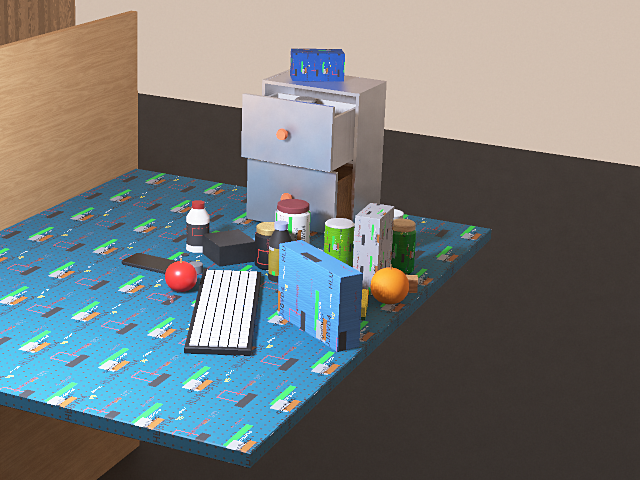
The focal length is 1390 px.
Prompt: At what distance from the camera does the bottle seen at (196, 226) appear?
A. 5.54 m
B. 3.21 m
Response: B

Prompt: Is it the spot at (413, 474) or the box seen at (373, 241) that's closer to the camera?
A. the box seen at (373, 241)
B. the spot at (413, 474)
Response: A

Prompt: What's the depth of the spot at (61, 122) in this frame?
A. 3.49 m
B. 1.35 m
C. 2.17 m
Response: A

